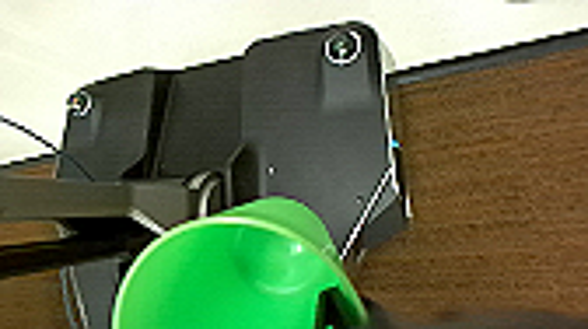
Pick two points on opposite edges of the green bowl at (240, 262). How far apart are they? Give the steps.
True size ≈ 8.5 cm
Endpoints: (134, 262), (341, 262)
Size in pixels = 341 - 134 = 207 px
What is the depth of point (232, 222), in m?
0.138
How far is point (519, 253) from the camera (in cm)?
61.6
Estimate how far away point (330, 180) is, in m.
0.440
